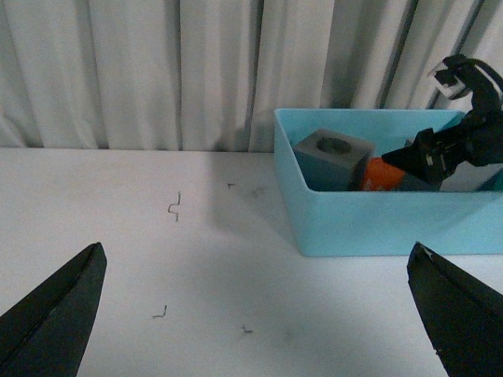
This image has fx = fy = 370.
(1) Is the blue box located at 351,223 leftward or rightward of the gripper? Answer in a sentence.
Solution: Relative to the end effector, the blue box located at 351,223 falls on the right.
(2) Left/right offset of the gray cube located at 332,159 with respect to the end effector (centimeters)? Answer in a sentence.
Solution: Lining my fingers up with the gray cube located at 332,159 takes a sideways move of 14.7 centimeters to the right.
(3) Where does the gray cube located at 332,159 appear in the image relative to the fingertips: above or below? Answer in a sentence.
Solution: In the image, the gray cube located at 332,159 is above the fingertips.
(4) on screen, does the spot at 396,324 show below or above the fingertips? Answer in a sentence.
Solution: In the image, the spot at 396,324 is below the fingertips.
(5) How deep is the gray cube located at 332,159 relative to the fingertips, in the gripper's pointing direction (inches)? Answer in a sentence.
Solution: The forward distance from the fingertips along the gripper's pointing direction to the gray cube located at 332,159 is 14.0 inches.
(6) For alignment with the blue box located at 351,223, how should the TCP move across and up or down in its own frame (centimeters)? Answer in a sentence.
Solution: The in-plane displacement from the gripper axis to the blue box located at 351,223 amounts to 14.7 centimeters to the right and 19.7 centimeters down.
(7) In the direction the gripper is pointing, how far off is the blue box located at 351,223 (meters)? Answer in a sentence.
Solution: Measured along the approach axis, the fingertips are short of the blue box located at 351,223 by 0.259 meters.
